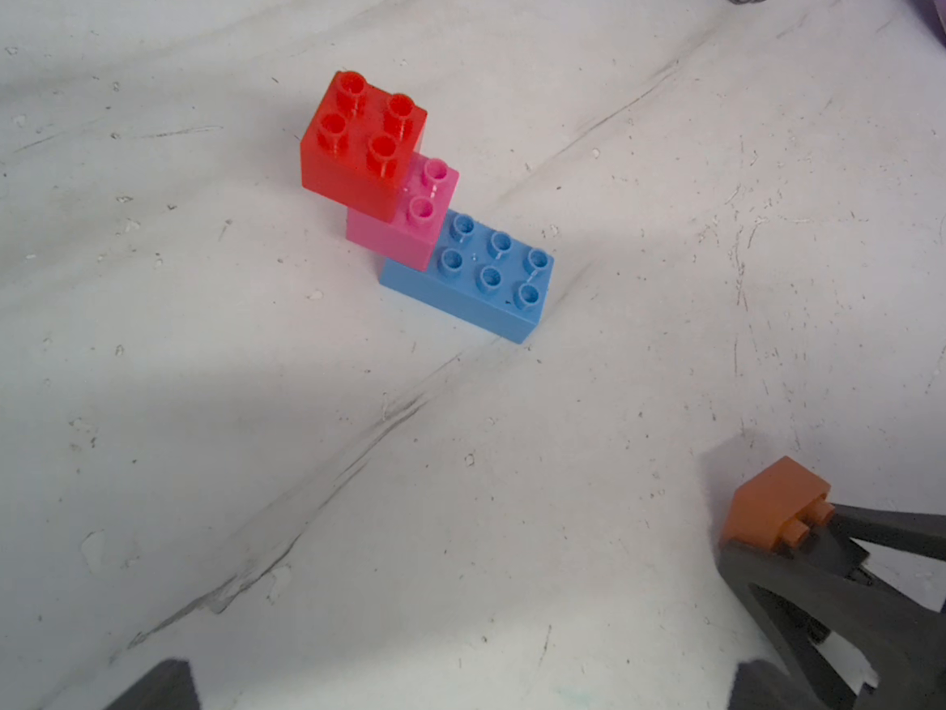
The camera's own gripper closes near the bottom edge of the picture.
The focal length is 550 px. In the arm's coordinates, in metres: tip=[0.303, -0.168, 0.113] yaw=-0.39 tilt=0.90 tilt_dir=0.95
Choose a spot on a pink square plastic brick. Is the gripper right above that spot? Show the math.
Pink square plastic brick: pixel (401, 228)
Going straight down, the gripper lands at: (392, 661)
Gap right in the image ≈ -0.010 m
Gap up in the image ≈ 0.127 m
Image right, in the arm's axes = (cos(yaw), sin(yaw)) = (cos(-0.39), sin(-0.39)) = (0.925, -0.380)
Image up, in the arm's axes = (-sin(yaw), cos(yaw)) = (0.380, 0.925)
Move = gap right × image right + gap up × image up = -0.010 × (0.925, -0.380) + 0.127 × (0.380, 0.925) = (0.039, 0.121) m
Target = tip + move = (0.303, -0.168) + (0.039, 0.121) = (0.342, -0.047) m
Distance to move = √(0.039² + 0.121²) = 0.127 m
Lined up (within 0.02 m)? 0.127 ≥ 0.02, so no
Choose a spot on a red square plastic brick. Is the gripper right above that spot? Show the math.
Red square plastic brick: pixel (363, 134)
Going straight down, the gripper lands at: (392, 661)
Gap right in the image ≈ -0.026 m
Gap up in the image ≈ 0.143 m
Image right, in the arm's axes = (cos(yaw), sin(yaw)) = (cos(-0.39), sin(-0.39)) = (0.925, -0.380)
Image up, in the arm's axes = (-sin(yaw), cos(yaw)) = (0.380, 0.925)
Move = gap right × image right + gap up × image up = -0.026 × (0.925, -0.380) + 0.143 × (0.380, 0.925) = (0.030, 0.142) m
Target = tip + move = (0.303, -0.168) + (0.030, 0.142) = (0.333, -0.026) m
Distance to move = √(0.030² + 0.142²) = 0.145 m
Lined up (within 0.02 m)? 0.145 ≥ 0.02, so no
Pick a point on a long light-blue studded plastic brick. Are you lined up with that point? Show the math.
Long light-blue studded plastic brick: pixel (480, 287)
Going straight down, the gripper lands at: (392, 661)
Gap right in the image ≈ 0.024 m
Gap up in the image ≈ 0.121 m
Image right, in the arm's axes = (cos(yaw), sin(yaw)) = (cos(-0.39), sin(-0.39)) = (0.925, -0.380)
Image up, in the arm's axes = (-sin(yaw), cos(yaw)) = (0.380, 0.925)
Move = gap right × image right + gap up × image up = 0.024 × (0.925, -0.380) + 0.121 × (0.380, 0.925) = (0.068, 0.103) m
Target = tip + move = (0.303, -0.168) + (0.068, 0.103) = (0.371, -0.065) m
Distance to move = √(0.068² + 0.103²) = 0.123 m
Lined up (within 0.02 m)? 0.123 ≥ 0.02, so no
